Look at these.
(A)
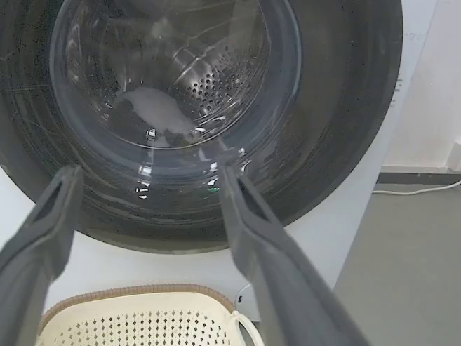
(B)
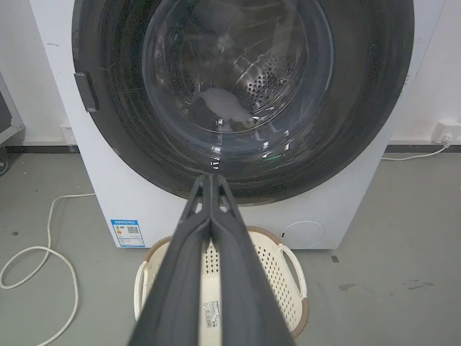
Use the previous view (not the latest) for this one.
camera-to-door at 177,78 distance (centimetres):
46.7
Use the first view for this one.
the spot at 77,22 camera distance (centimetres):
37.8
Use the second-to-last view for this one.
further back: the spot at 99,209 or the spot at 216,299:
spot at 216,299
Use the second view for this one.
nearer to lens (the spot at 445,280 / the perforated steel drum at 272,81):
perforated steel drum at 272,81
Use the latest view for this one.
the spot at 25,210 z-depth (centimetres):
78.2
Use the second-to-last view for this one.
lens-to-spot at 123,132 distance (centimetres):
47.6
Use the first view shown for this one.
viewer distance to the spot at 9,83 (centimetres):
35.7
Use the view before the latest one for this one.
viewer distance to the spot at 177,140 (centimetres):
50.4
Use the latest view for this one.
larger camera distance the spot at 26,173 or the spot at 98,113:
spot at 26,173
